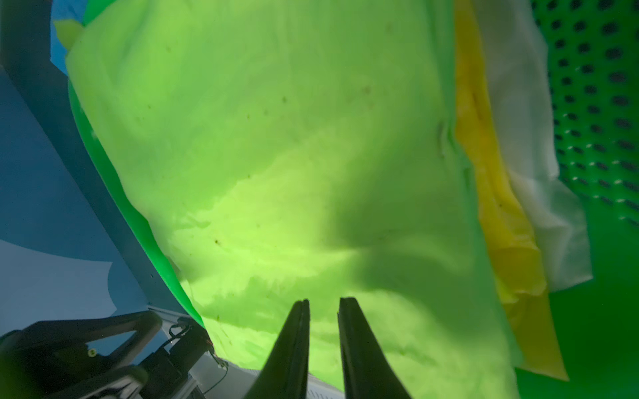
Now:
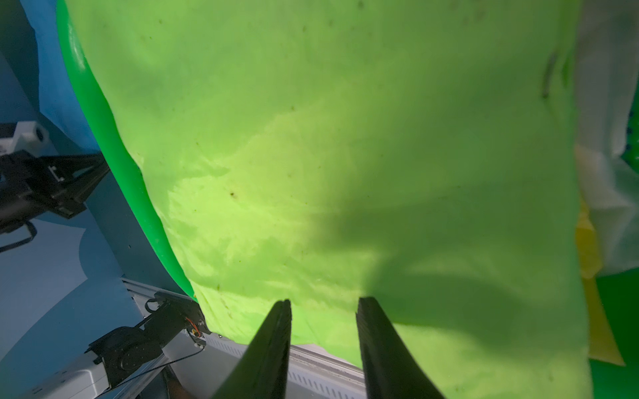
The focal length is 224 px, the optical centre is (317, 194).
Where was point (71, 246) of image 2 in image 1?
[101, 279]
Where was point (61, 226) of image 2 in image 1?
[91, 262]
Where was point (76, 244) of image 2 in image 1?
[105, 277]
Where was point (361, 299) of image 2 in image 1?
on the gripper
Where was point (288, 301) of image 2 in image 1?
on the gripper
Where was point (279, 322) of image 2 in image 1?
on the gripper
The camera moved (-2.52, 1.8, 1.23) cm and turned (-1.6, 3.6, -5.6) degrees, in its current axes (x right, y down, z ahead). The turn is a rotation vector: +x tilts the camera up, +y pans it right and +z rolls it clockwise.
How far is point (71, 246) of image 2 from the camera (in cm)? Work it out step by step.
In image 1: (101, 279)
Lens distortion: small
Corrected for the turn = (101, 279) rotated by (1.6, -3.6, 5.6) degrees = (67, 254)
Parallax in y = 254 - 246 = 8 px, too small to triangulate
Estimated depth: about 57.8 cm
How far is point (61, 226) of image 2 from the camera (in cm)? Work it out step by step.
In image 1: (91, 262)
Lens distortion: small
Corrected for the turn = (91, 262) rotated by (1.6, -3.6, 5.6) degrees = (57, 235)
Parallax in y = 235 - 226 = 9 px, too small to triangulate
Estimated depth: about 56.2 cm
